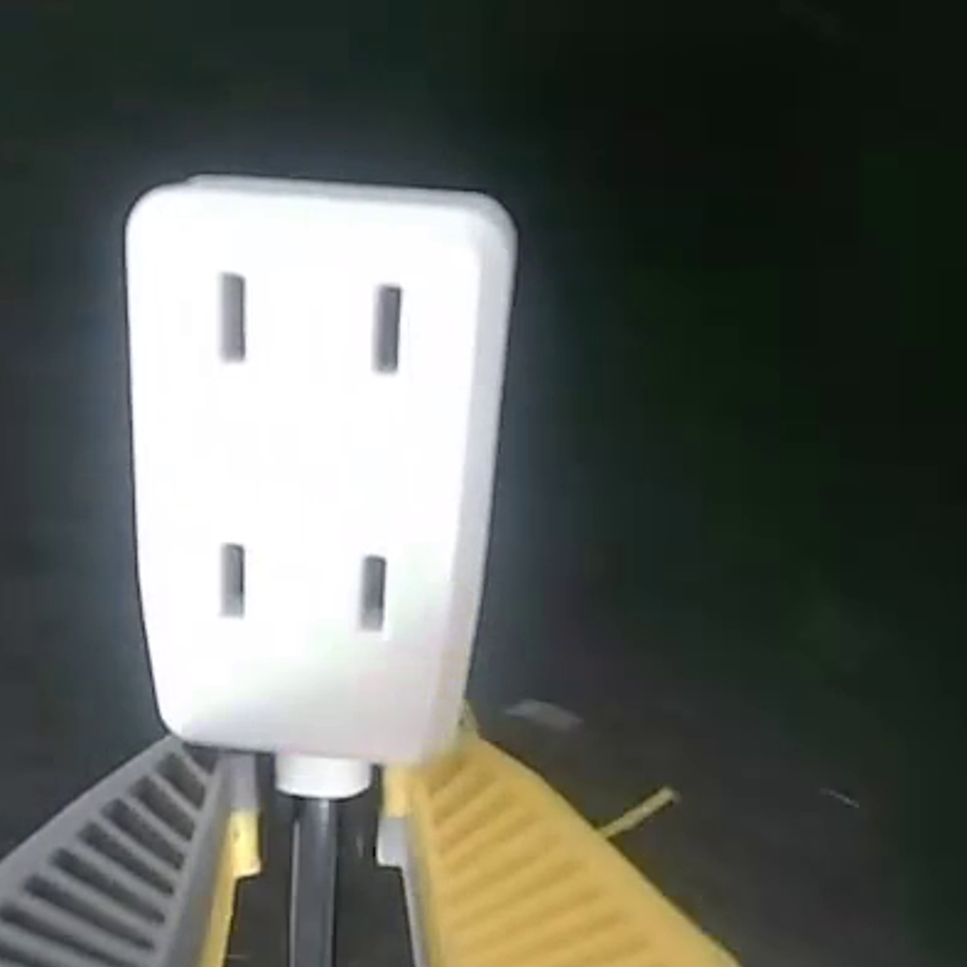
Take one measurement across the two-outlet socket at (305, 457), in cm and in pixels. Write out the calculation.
Actual span ~ 5.7 cm
Opposite edges: (286, 755), (324, 185)
Span in the image = sqrt((324 - 286)**2 + (755 - 185)**2) = 571 px
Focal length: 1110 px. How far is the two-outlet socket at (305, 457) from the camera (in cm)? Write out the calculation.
Distance = focal length * actual span / span in the image = 1110 * 5.7 / 571 = 11.1 cm
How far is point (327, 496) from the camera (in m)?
0.108
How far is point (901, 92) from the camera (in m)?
0.120
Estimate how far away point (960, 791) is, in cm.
14.5
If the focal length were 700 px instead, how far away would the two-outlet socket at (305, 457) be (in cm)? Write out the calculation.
Distance = focal length * actual span / span in the image = 700 * 5.7 / 571 = 7.0 cm
